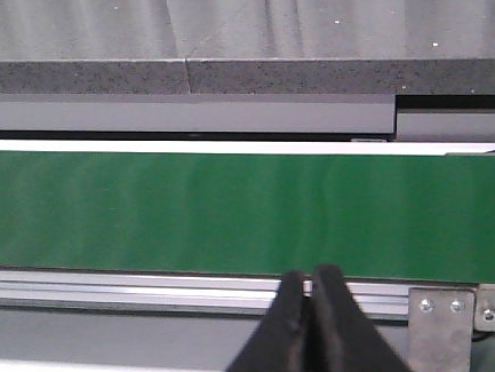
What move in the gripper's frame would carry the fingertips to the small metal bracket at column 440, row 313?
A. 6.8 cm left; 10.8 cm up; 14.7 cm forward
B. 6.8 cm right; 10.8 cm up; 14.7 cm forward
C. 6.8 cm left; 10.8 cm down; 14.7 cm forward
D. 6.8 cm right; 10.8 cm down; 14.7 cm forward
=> D
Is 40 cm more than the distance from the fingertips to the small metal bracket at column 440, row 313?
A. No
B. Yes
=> B
